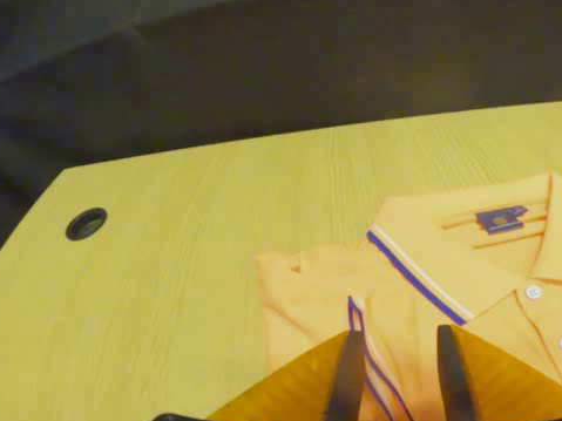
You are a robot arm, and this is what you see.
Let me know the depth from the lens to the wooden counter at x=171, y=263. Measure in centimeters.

30.4cm

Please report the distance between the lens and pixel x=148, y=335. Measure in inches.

9.8in

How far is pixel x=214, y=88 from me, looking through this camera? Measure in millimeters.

460mm

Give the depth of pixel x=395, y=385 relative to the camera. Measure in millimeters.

167mm

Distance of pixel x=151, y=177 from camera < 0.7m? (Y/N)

Y

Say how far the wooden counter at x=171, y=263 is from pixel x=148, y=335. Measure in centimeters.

7.7cm

